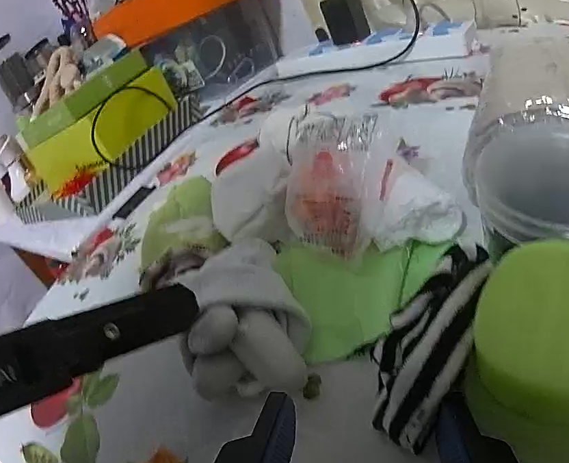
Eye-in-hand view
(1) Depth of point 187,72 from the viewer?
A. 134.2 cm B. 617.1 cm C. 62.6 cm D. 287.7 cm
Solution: C
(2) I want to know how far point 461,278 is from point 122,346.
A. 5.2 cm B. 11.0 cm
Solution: B
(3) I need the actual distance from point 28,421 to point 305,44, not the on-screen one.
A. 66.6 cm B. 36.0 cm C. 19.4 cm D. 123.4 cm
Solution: A
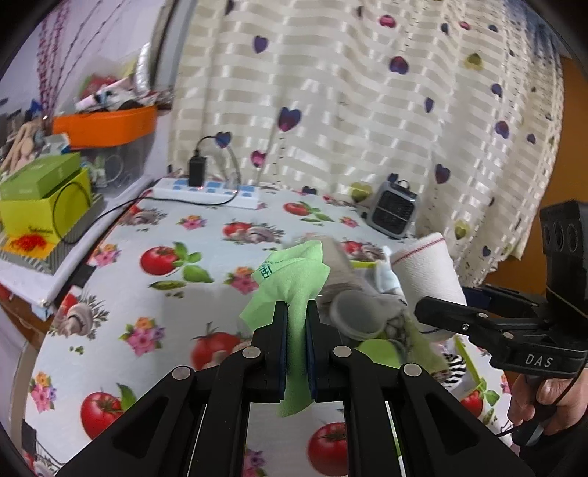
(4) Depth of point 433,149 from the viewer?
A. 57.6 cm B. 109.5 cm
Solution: A
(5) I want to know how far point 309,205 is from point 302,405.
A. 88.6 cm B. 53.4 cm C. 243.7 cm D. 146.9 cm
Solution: B
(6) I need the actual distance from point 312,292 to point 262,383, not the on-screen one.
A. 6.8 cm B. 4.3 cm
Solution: A
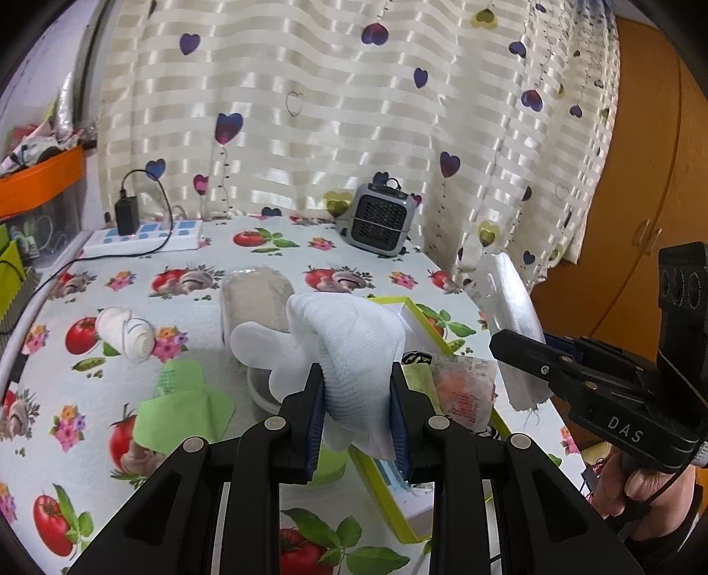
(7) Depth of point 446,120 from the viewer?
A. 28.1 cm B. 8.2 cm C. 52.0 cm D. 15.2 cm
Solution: C
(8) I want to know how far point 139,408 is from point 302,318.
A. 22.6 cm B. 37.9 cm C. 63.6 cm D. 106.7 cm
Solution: A
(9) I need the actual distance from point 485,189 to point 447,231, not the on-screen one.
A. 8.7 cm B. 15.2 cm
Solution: B
